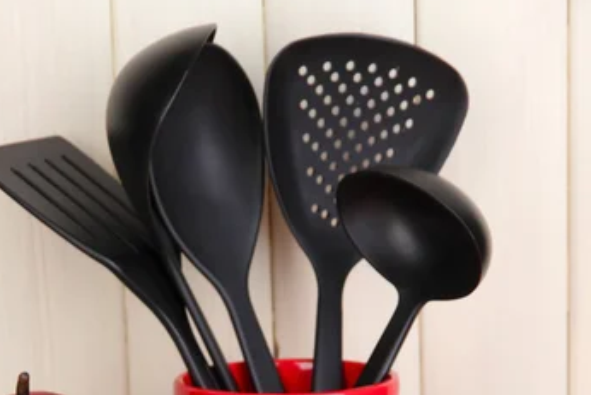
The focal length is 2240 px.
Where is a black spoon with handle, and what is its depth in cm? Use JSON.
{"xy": [412, 247], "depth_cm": 97.0}
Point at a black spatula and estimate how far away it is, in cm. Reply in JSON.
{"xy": [347, 137], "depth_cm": 102.7}
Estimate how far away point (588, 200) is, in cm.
107.4
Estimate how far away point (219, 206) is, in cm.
102.4
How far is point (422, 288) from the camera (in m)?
0.982
